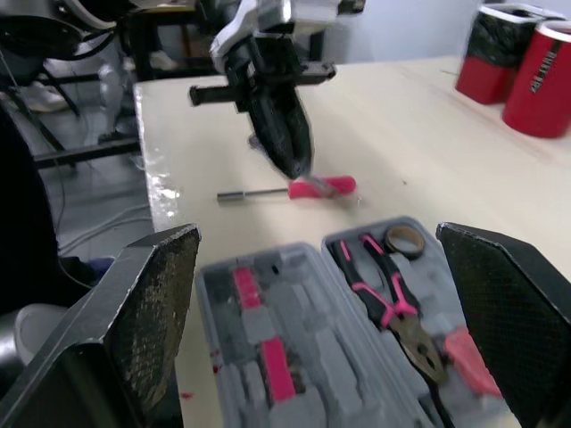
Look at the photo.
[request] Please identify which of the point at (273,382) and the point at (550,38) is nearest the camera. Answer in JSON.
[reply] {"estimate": "point at (273,382)"}
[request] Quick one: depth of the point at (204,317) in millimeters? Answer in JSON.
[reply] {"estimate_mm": 288}
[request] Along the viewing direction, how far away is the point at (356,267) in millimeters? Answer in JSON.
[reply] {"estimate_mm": 335}
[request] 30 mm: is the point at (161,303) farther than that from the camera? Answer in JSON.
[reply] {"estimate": true}
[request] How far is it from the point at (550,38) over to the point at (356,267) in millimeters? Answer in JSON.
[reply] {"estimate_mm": 434}
